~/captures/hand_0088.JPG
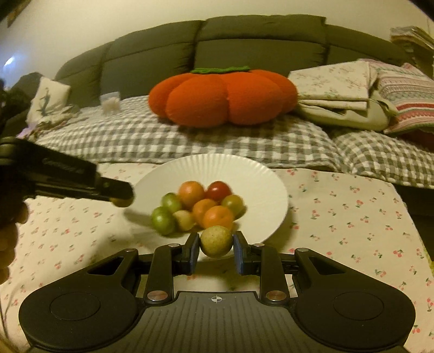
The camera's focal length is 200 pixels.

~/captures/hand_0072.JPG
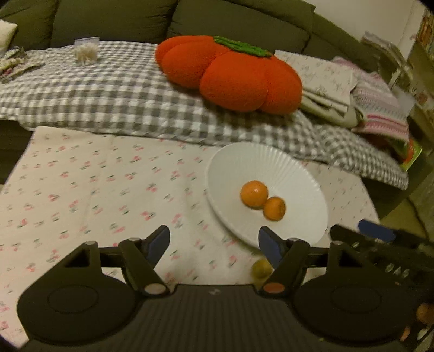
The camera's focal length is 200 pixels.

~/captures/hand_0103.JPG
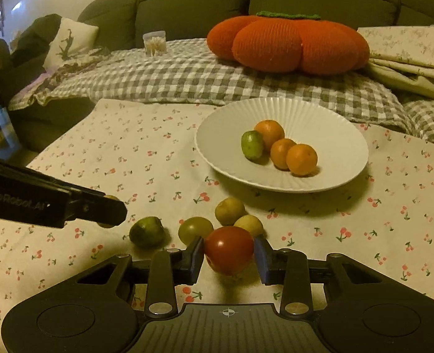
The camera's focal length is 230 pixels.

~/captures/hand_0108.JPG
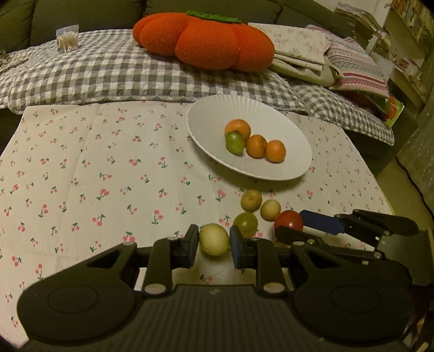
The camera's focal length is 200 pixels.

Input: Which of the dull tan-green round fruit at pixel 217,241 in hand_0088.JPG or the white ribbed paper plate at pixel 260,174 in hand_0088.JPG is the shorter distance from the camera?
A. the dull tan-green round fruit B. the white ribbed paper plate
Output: A. the dull tan-green round fruit
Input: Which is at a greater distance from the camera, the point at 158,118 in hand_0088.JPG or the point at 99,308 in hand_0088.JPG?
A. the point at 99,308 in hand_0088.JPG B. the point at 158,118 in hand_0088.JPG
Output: B. the point at 158,118 in hand_0088.JPG
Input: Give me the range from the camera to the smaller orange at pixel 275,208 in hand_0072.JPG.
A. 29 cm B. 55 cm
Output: A. 29 cm
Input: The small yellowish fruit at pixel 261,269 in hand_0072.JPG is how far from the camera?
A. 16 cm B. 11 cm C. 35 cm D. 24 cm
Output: D. 24 cm
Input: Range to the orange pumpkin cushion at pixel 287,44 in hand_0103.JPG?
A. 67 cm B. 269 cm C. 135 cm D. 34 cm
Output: D. 34 cm
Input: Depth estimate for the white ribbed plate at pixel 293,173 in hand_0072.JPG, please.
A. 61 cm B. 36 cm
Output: B. 36 cm
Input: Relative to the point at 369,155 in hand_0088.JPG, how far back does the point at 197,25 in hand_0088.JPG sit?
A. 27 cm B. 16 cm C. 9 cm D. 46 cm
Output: D. 46 cm
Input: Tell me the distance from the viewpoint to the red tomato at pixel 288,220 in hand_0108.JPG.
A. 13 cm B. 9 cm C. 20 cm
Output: C. 20 cm
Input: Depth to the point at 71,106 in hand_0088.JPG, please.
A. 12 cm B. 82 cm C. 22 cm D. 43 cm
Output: B. 82 cm
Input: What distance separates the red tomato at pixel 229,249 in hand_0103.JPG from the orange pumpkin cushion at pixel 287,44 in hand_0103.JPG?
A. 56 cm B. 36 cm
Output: B. 36 cm
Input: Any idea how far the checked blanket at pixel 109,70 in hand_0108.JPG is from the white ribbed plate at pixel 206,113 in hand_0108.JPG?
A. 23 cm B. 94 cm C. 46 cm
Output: A. 23 cm
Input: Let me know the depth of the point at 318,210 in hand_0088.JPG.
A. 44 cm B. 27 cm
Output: B. 27 cm
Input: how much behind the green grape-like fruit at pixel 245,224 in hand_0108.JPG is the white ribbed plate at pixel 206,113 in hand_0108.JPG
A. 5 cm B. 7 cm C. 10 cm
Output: C. 10 cm
